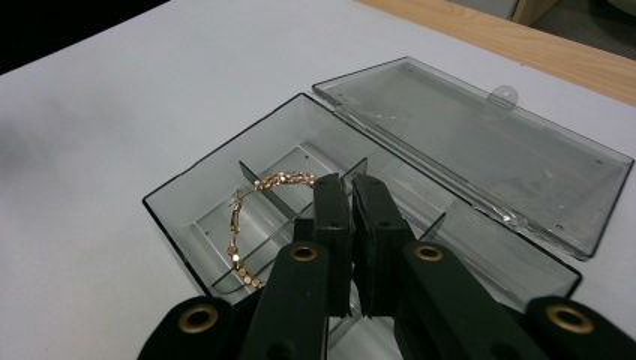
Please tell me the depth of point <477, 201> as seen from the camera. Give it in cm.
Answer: roughly 16.1 cm
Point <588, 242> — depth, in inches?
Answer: roughly 5.8 in
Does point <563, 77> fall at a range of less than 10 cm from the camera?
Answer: no
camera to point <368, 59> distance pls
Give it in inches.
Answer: roughly 12.3 in
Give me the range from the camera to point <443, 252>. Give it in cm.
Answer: roughly 7.1 cm
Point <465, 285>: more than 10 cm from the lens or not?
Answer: no
